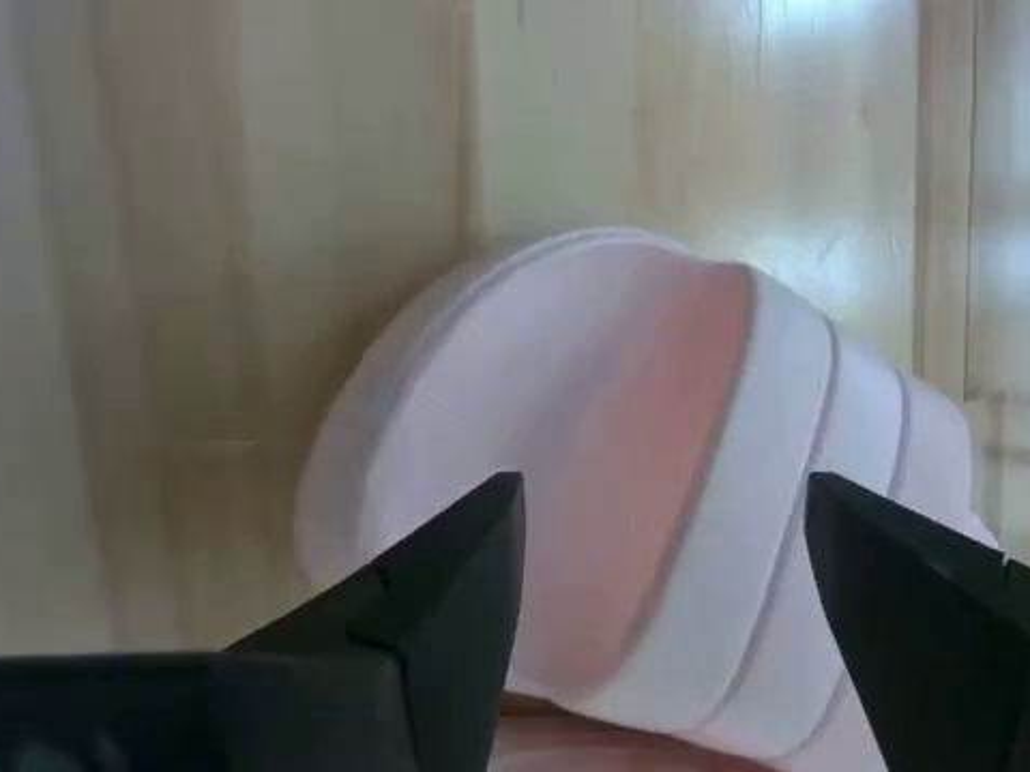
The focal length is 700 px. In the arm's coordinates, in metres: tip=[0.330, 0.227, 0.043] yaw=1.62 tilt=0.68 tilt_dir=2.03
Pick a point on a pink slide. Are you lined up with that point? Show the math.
Pink slide: at (604, 363)
Where the gripper would land if it went straight down: (547, 457)
Error right in the image ≈ 0.013 m
Error up in the image ≈ 0.018 m
Image right, in the arm's axes = (cos(yaw), sin(yaw)) = (cos(1.62), sin(1.62)) = (-0.049, 0.999)
Image up, in the arm's axes = (-sin(yaw), cos(yaw)) = (-0.999, -0.049)
Move = error right · image right + error up · image up = 0.013 · (-0.049, 0.999) + 0.018 · (-0.999, -0.049) = (-0.019, 0.012) m
Target = tip + move = (0.330, 0.227) + (-0.019, 0.012) = (0.311, 0.239) m
Distance to move = √((-0.019)² + 0.012²) = 0.022 m
Lined up (within 0.02 m)? 0.022 ≥ 0.02, so no
